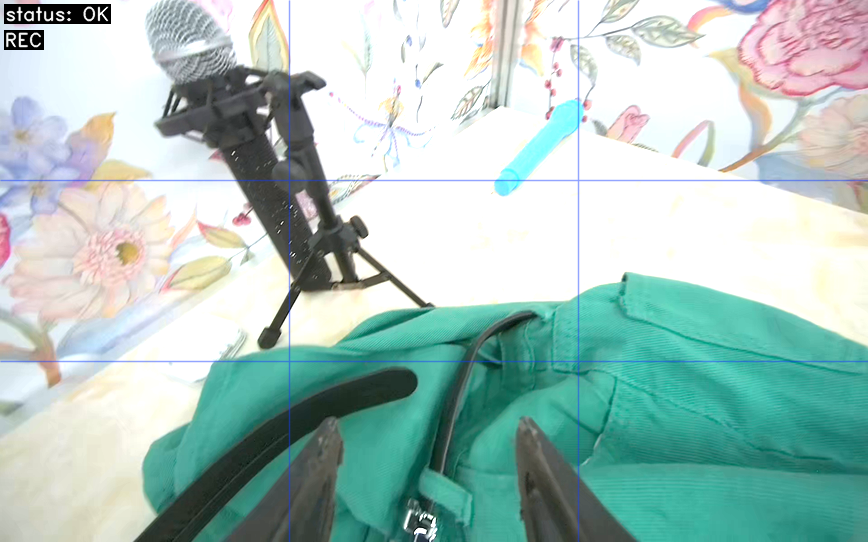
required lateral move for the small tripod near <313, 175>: left
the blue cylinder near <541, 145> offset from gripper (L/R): right: 0.166 m
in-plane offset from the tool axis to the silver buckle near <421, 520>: left: 0.004 m, down: 0.103 m
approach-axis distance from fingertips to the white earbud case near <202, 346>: 0.156 m
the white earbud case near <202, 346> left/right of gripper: left
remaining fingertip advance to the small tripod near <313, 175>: 0.157 m
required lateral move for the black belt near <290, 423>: left
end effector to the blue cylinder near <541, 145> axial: 0.413 m
